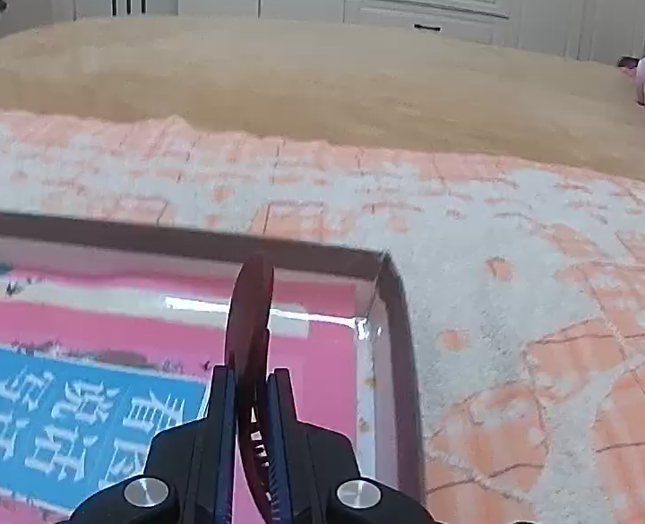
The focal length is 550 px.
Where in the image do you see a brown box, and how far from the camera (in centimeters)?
(398, 340), 24.5 centimetres
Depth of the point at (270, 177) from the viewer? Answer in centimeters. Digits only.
43.5
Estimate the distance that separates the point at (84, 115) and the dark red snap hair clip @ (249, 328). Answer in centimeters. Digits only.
53.2
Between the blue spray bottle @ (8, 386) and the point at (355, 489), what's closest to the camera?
Blue spray bottle not visible
